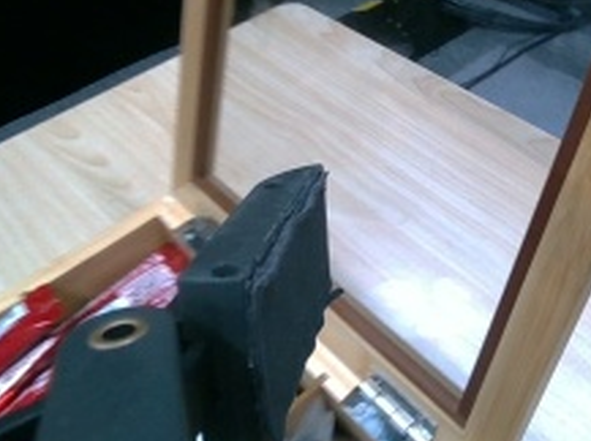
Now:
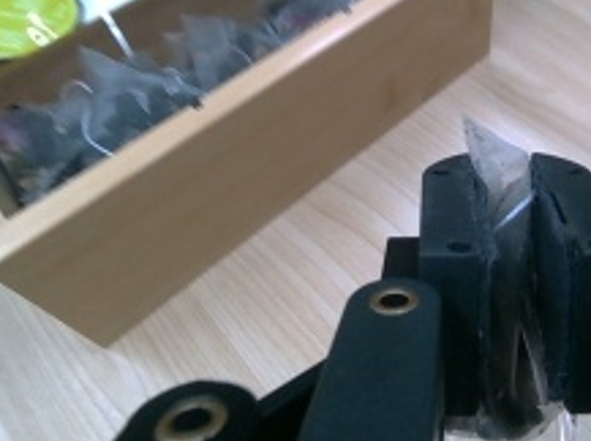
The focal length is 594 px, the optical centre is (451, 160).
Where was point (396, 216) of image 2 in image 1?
out of view
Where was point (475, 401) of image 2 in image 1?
on the gripper
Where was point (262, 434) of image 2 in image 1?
on the gripper
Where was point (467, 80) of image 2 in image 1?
out of view
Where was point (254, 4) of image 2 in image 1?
out of view
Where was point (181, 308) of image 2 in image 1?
out of view
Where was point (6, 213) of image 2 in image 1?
out of view
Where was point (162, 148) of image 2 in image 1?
out of view
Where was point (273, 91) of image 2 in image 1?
out of view
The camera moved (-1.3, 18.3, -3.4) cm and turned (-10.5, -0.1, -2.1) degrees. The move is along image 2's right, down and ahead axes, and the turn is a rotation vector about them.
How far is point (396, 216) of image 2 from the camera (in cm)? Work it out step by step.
In image 1: out of view, so can't triangulate
Estimated depth ≈ 26.9 cm
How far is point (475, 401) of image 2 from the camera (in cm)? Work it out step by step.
In image 1: it moves with the camera, so can't triangulate
Estimated depth ≈ 7.9 cm
